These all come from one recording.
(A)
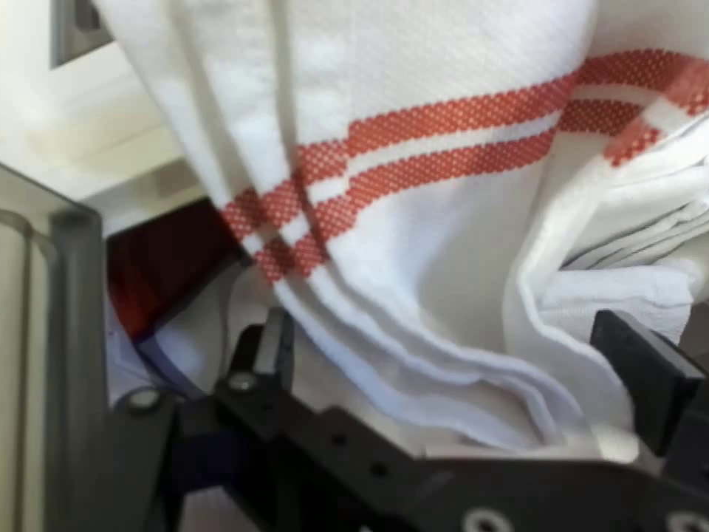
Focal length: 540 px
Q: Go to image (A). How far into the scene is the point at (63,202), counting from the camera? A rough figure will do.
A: 6 inches from the camera.
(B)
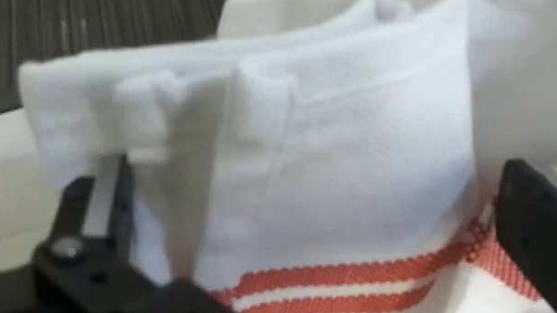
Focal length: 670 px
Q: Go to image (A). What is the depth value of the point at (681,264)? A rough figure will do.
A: It's 9 inches away.
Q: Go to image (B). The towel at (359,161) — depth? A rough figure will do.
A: Maybe 6 inches.
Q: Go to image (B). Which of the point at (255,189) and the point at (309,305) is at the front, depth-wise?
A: The point at (255,189) is nearer.
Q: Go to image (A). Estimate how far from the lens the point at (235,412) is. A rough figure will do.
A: The depth is 4 inches.
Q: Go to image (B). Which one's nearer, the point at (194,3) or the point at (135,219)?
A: Should be the point at (135,219).
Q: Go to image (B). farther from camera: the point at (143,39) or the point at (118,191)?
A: The point at (143,39) sits farther back.
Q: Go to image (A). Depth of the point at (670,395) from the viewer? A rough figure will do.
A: Approximately 5 inches.
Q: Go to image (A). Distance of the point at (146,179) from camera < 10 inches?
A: Yes.
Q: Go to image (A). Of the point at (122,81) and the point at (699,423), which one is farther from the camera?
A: The farther one is the point at (122,81).
